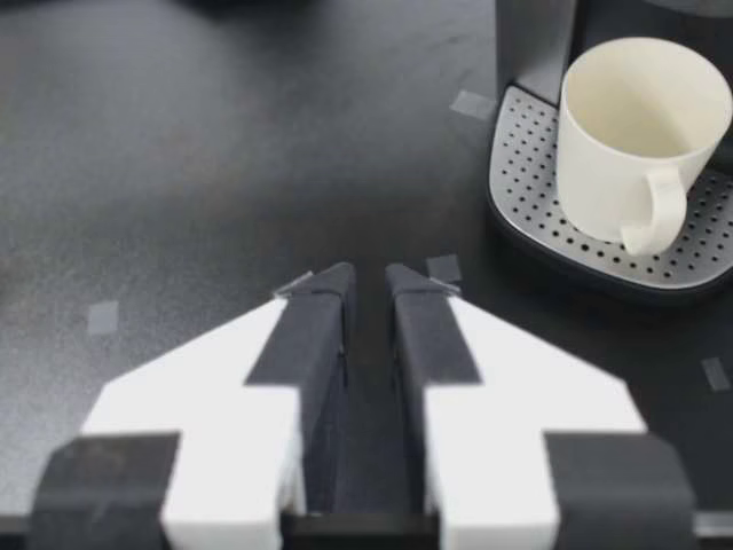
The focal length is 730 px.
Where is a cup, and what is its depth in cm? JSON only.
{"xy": [630, 138], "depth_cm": 42.0}
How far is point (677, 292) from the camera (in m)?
0.393
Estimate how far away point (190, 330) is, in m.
0.450
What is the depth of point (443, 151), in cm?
49.7
